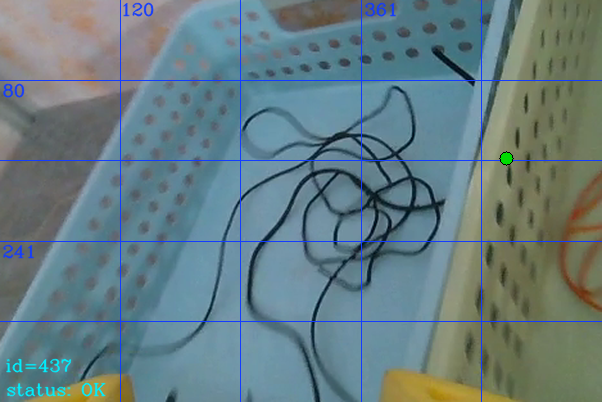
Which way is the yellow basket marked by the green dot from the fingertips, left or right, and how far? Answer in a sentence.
Measured sideways from the fingers, the position of the yellow basket marked by the green dot is 8.3 centimeters to the right.
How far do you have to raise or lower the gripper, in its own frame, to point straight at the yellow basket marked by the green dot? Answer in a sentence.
To line the gripper up with the yellow basket marked by the green dot in its own frame, it must move 1.4 centimeters up.
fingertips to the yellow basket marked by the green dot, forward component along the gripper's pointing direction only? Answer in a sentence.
The approach depth from the fingertips to the yellow basket marked by the green dot is about 8.6 centimeters.
